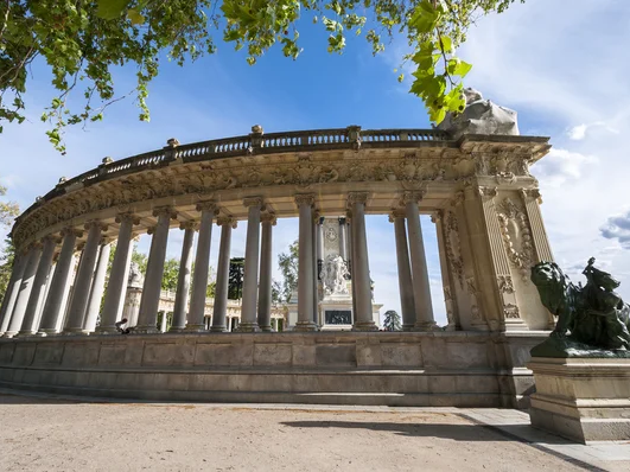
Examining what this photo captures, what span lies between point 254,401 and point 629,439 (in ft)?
34.2

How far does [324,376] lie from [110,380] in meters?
9.26

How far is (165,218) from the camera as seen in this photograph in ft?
54.5

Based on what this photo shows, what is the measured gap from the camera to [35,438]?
21.7 ft

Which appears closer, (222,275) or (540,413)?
(540,413)

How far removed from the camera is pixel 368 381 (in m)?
12.1

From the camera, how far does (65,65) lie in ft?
17.9

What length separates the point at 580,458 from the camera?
18.6ft

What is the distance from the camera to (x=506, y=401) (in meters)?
11.6

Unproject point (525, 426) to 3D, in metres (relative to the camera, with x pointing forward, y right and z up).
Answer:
(8.16, 5.30, -4.81)

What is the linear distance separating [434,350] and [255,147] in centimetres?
1218

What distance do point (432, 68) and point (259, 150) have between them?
12.8 meters

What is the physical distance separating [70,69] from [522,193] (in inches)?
663

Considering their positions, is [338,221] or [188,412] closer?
[188,412]

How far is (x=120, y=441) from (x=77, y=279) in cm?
1381

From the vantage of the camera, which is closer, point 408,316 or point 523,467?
point 523,467

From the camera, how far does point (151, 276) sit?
50.2 feet

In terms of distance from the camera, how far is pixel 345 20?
8324 millimetres

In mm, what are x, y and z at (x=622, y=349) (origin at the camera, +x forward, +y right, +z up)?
(7643, 7184, -2654)

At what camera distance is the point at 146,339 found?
13.6m

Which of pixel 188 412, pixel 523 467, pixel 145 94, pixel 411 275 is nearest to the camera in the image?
pixel 523 467

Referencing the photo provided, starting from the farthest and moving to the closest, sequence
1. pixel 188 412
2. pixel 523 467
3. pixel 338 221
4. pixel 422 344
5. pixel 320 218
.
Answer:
pixel 338 221
pixel 320 218
pixel 422 344
pixel 188 412
pixel 523 467

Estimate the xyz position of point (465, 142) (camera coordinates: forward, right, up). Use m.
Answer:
(14.95, 7.01, 4.35)
